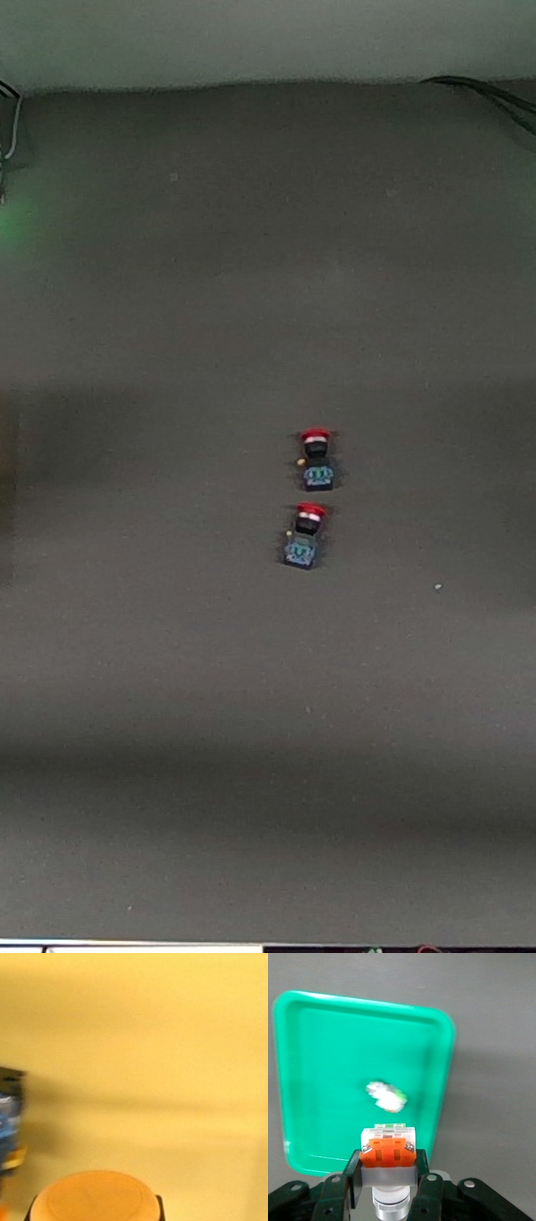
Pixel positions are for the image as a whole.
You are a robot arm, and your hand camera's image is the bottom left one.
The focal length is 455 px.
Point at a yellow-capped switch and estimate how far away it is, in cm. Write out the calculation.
Pixel: (95, 1213)
Endpoints: (30, 1216), (161, 1216)
Size in the image = 161 - 30 = 131 px
Actual size ≈ 3.7 cm
Depth = focal length · actual size / size in the image = 455 · 3.7 / 131 = 12.9 cm
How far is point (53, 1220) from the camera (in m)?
0.126
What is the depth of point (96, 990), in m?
0.202
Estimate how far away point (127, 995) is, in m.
0.203
